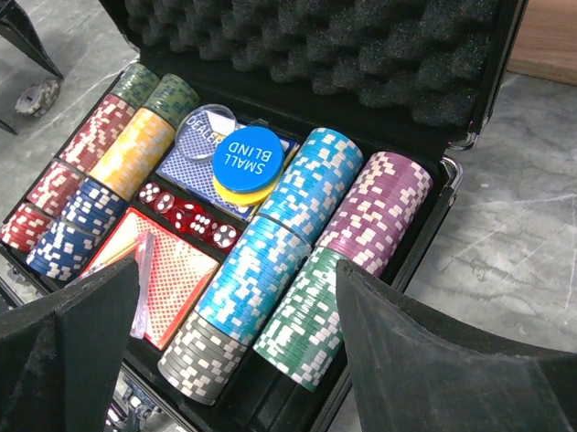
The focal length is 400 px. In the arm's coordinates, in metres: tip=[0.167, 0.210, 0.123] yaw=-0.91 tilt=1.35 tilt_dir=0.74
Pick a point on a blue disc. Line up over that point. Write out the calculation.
Blue disc: pixel (247, 162)
Where the gripper would land: (286, 310)
Error right in the picture: about -0.023 m
Error up in the picture: about 0.102 m
Picture right, in the arm's axes = (cos(yaw), sin(yaw)) = (cos(-0.91), sin(-0.91)) = (0.614, -0.790)
Picture up, in the arm's axes = (-sin(yaw), cos(yaw)) = (0.790, 0.614)
Move = error right * picture right + error up * picture up = -0.023 * (0.614, -0.790) + 0.102 * (0.790, 0.614) = (0.066, 0.081) m
Target = tip + move = (0.167, 0.210) + (0.066, 0.081) = (0.233, 0.291) m
Length of the move = sqrt(0.066^2 + 0.081^2) = 0.104 m
Lined up before the move (within 0.02 m)? 0.104 >= 0.02, so no
